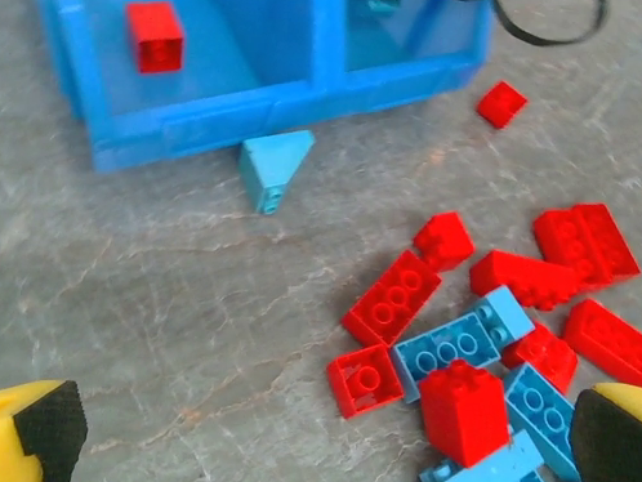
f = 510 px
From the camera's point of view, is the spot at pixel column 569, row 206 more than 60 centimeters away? no
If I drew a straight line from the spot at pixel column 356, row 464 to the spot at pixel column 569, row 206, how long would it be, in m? Just about 0.287 meters.
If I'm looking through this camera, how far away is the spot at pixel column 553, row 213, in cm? I'd say 38.8 centimeters.
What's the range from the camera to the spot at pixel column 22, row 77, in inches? The spot at pixel column 22, row 77 sits about 13.3 inches away.
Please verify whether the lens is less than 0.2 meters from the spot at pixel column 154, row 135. no
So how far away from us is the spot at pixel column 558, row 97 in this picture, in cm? Close to 50.5 centimeters.
